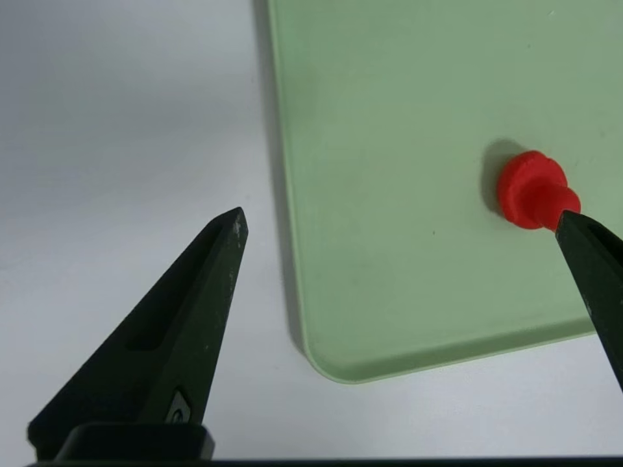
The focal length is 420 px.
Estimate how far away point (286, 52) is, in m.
0.22
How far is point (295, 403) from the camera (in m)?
0.26
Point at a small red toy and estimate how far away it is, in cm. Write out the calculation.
Location: (535, 195)
Edges: (503, 212), (565, 176)
Size in the image = √((565 - 503)² + (212 - 176)²) = 72 px
Physical size ≈ 4.4 cm
Depth = focal length × physical size / size in the image = 420 × 4.4 / 72 = 25.7 cm
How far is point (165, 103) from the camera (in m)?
0.21
